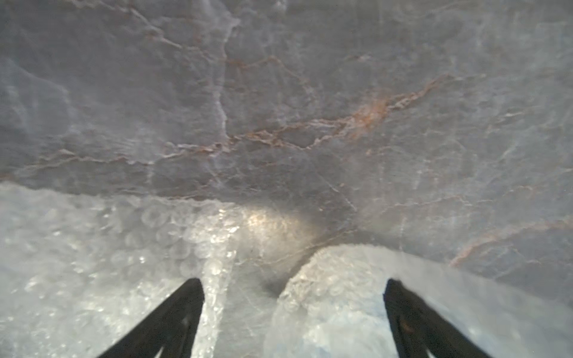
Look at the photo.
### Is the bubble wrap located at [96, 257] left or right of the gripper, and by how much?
4 inches to the left

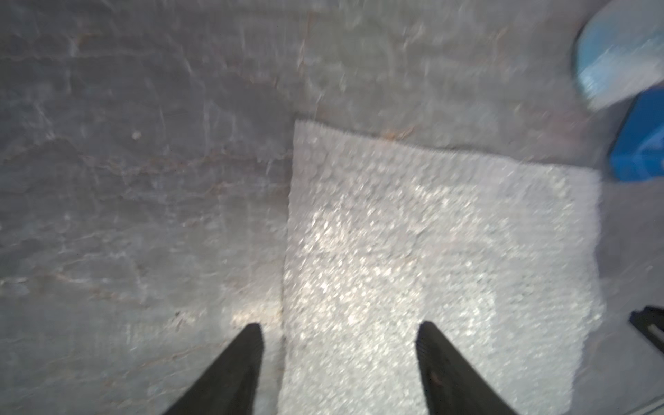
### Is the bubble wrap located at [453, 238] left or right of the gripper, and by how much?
5 inches to the right

